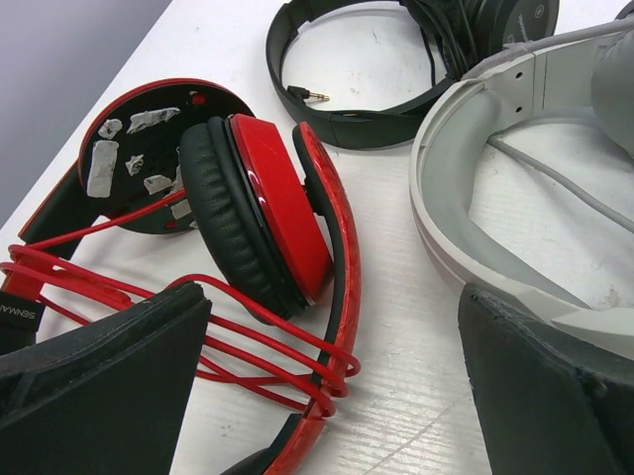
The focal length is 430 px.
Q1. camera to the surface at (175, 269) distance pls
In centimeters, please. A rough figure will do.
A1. 24 cm.

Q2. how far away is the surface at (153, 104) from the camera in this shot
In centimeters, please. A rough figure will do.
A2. 19 cm.

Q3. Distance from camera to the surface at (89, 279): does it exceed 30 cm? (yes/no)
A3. No.

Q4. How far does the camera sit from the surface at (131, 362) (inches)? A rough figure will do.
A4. 4 in.

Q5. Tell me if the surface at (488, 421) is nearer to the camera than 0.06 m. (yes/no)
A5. No.

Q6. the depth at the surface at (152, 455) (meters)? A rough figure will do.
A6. 0.11 m.

